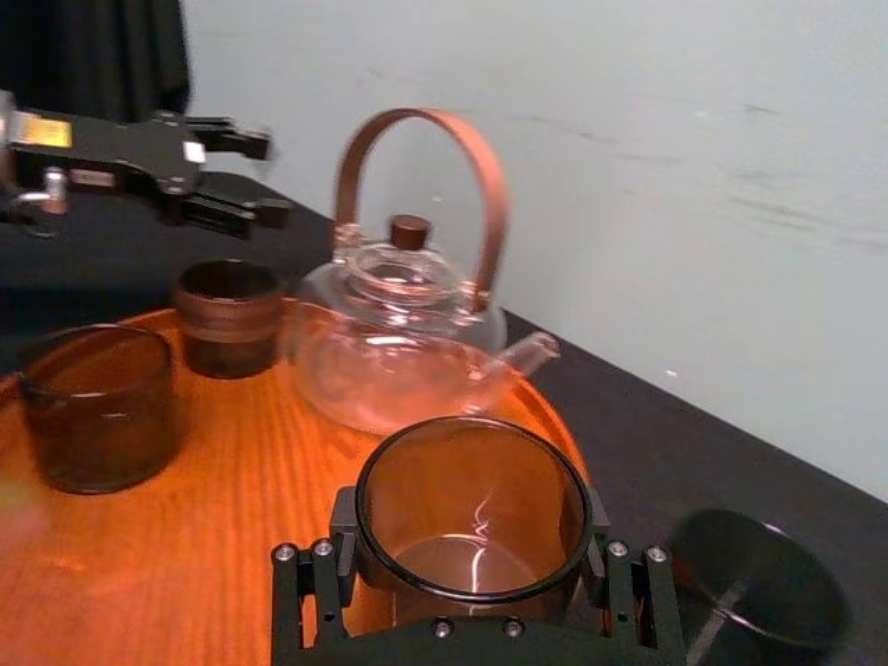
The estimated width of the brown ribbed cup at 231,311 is 2.5 in.
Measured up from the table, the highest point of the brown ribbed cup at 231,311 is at 2.4 in.
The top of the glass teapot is 5.9 in above the table.
